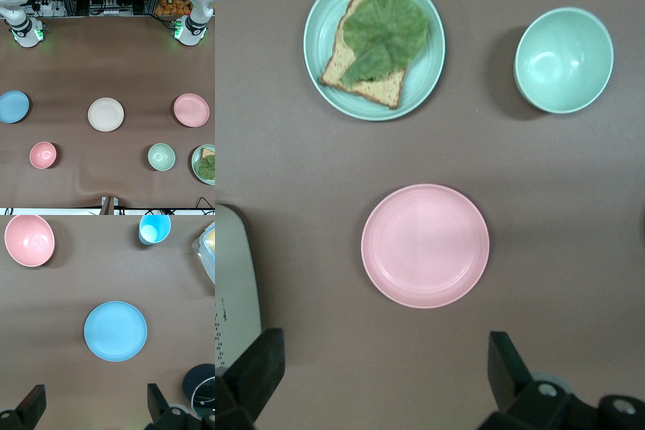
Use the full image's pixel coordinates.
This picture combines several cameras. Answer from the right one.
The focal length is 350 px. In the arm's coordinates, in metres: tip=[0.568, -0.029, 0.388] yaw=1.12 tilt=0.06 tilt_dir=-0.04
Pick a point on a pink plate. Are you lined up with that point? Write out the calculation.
Pink plate: pixel (424, 244)
Going straight down, the gripper lands at: (396, 222)
Gap right in the picture ≈ 0.044 m
Gap up in the picture ≈ -0.038 m
Picture right, in the arm's axes = (cos(yaw), sin(yaw)) = (cos(1.12), sin(1.12)) = (0.436, 0.900)
Picture up, in the arm's axes = (-sin(yaw), cos(yaw)) = (-0.900, 0.436)
Move = gap right · picture right + gap up · picture up = 0.044 · (0.436, 0.900) + (-0.038) · (-0.900, 0.436) = (0.053, 0.023) m
Target = tip + move = (0.568, -0.029) + (0.053, 0.023) = (0.621, -0.006) m
Distance to move = √(0.053² + 0.023²) = 0.058 m
Lined up (within 0.02 m)? 0.058 ≥ 0.02, so no
